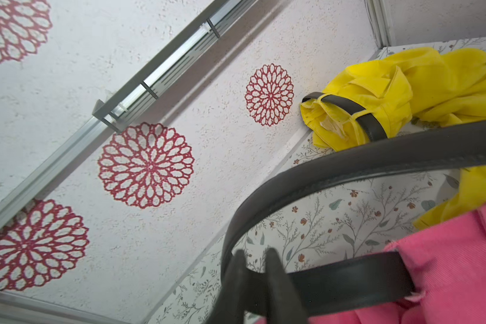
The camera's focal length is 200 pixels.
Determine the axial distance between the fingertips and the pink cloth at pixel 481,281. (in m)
0.028 meters

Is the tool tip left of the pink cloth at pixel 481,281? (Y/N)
Y

